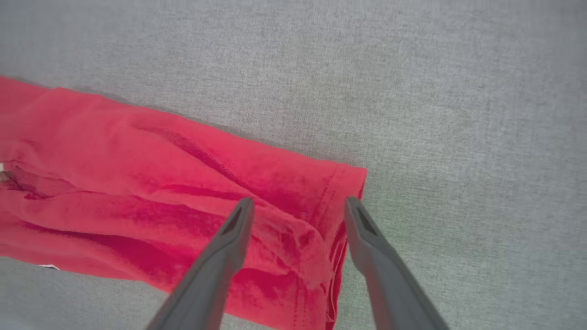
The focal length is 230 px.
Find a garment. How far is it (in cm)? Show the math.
Position in the image: (138, 183)
Edges: (145, 282), (188, 120)
Size in pixels = √((188 - 145)² + (282 - 120)²) = 168 px
Actual size ≈ 11.0 cm
Distance from the camera = focal length × actual size / size in pixels = 230 × 11.0 / 168 = 15.1 cm
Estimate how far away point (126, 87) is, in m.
0.176
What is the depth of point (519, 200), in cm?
13.8
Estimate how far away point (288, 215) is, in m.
0.122
